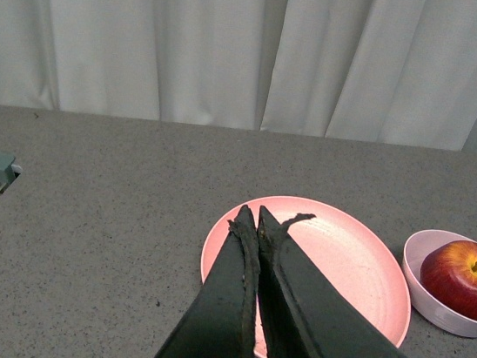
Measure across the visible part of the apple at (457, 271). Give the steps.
True span ≈ 7.3 cm
Endpoints: (457, 240), (457, 312)
Span in pixels = 312 - 240 = 72 px
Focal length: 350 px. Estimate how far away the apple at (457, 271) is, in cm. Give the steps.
Depth = focal length × true span / span in pixels = 350 × 7.3 / 72 = 35.5 cm
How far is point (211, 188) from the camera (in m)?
0.537
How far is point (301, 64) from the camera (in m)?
0.600
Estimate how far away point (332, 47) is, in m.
0.588
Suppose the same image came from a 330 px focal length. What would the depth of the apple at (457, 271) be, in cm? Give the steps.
Depth = focal length × true span / span in pixels = 330 × 7.3 / 72 = 33.5 cm
